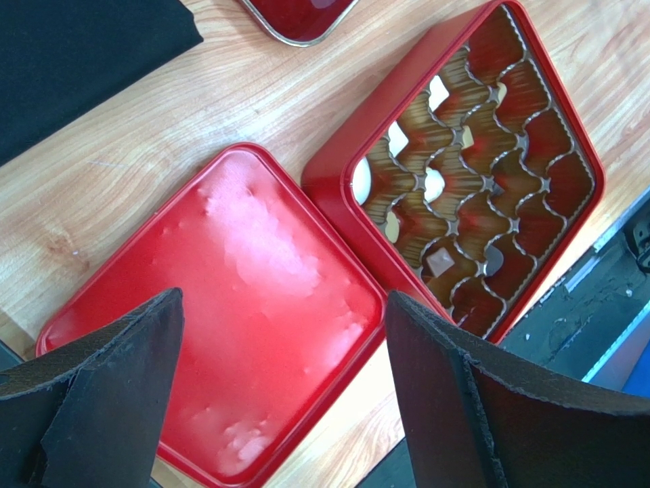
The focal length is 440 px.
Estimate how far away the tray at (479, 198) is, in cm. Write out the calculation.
Physical span ≈ 19.4 cm
Edges: (378, 279), (559, 82)
Span in pixels = √((559 − 378)² + (279 − 82)²) = 268 px
Depth = focal length × physical span ÷ span in pixels = 440 × 19.4 ÷ 268 = 31.9 cm
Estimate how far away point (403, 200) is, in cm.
31.5
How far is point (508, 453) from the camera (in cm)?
6.7
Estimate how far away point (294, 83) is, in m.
0.293
